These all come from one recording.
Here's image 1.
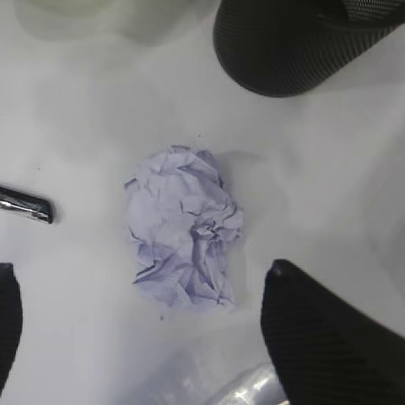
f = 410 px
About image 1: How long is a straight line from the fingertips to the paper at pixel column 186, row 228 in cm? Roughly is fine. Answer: 9 cm.
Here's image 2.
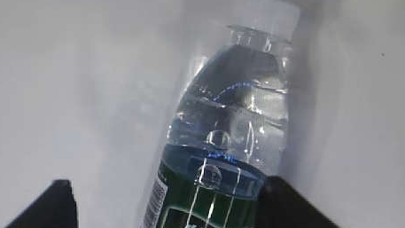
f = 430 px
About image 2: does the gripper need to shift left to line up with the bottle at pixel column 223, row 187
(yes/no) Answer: No.
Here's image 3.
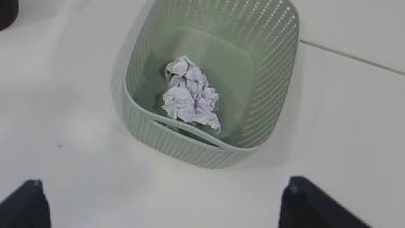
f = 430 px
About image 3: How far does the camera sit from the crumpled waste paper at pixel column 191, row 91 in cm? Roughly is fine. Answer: 46 cm.
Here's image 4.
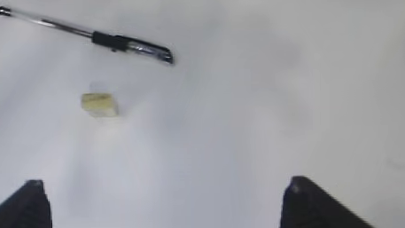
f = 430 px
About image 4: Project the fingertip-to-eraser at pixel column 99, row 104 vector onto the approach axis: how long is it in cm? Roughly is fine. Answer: 19 cm.
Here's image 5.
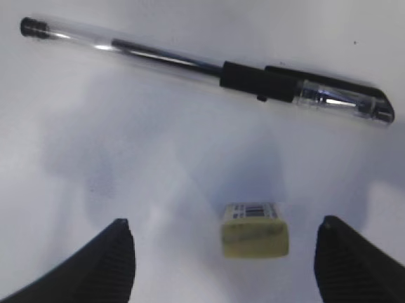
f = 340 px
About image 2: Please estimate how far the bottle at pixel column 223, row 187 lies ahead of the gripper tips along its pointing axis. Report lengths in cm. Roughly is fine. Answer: 7 cm.
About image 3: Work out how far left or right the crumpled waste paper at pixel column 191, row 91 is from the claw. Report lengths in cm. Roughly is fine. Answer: Right 4 cm.
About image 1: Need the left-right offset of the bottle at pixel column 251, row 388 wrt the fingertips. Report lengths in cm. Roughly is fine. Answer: Right 7 cm.
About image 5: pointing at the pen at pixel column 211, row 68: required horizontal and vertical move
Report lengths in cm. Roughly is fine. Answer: Left 0 cm and up 5 cm.
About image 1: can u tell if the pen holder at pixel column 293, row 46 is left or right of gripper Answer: Right.
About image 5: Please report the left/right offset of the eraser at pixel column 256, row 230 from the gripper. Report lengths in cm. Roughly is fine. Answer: Right 1 cm.
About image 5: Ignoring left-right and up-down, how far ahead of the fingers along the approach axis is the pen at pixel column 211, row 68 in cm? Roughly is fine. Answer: 4 cm.
